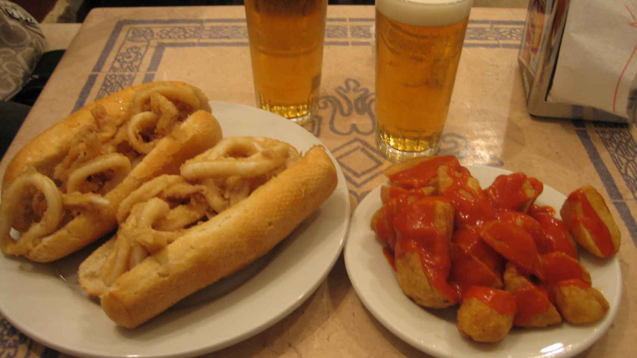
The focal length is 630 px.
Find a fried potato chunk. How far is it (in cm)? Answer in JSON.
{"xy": [425, 252], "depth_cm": 35.0}
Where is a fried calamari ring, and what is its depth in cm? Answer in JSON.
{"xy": [238, 165], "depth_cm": 39.4}
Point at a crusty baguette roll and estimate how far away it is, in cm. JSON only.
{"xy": [214, 243], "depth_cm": 36.3}
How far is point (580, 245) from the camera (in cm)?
37.8
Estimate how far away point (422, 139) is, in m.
0.501
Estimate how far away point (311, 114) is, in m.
0.563
